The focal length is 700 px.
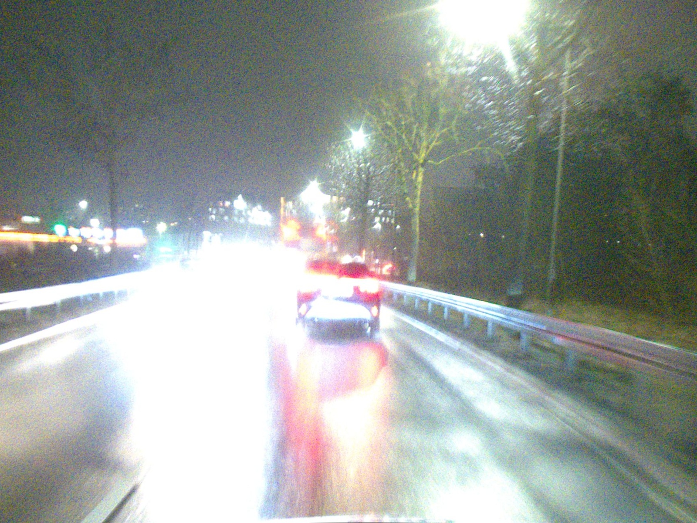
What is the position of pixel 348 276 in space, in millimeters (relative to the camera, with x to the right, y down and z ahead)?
(6, 267, 13300)

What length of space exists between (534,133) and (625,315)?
9.81 m

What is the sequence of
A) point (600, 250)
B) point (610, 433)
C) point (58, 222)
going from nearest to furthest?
point (610, 433) → point (600, 250) → point (58, 222)

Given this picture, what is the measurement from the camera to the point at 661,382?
787cm

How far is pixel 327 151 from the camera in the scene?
3848 centimetres

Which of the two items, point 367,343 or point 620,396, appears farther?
point 367,343

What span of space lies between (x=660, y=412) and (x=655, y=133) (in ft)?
111

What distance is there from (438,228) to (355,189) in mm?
9180

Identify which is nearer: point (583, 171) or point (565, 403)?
point (565, 403)

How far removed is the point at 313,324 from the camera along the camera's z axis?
13.2 meters

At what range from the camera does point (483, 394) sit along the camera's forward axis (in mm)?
7954

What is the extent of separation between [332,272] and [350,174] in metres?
25.1

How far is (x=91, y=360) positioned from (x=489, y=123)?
336 inches

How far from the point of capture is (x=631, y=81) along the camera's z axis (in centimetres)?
1249

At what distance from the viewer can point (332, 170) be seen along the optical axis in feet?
125

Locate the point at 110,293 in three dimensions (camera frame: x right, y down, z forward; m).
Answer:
(-8.35, 1.09, 24.91)

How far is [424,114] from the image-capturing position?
2618 centimetres

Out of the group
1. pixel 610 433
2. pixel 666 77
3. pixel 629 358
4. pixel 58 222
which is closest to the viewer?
pixel 610 433

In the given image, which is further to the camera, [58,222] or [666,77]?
[58,222]

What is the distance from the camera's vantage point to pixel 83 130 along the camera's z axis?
24.5 m

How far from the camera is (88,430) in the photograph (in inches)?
246

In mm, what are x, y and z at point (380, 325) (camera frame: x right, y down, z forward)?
(617, 1150, 13236)

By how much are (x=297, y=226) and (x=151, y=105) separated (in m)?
10.1
